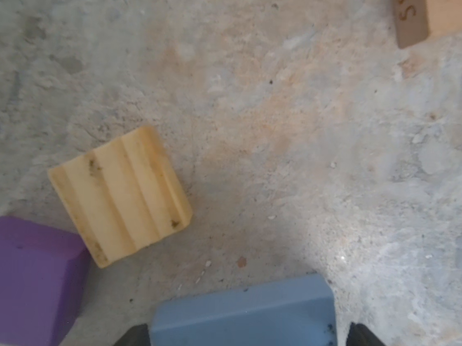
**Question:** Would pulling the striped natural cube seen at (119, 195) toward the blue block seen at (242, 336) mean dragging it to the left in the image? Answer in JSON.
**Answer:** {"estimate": "no"}

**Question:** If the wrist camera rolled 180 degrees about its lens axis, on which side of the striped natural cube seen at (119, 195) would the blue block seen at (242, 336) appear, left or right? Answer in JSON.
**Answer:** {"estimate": "left"}

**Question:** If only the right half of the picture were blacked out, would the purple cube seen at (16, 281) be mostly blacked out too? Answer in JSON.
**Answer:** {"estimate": "no"}

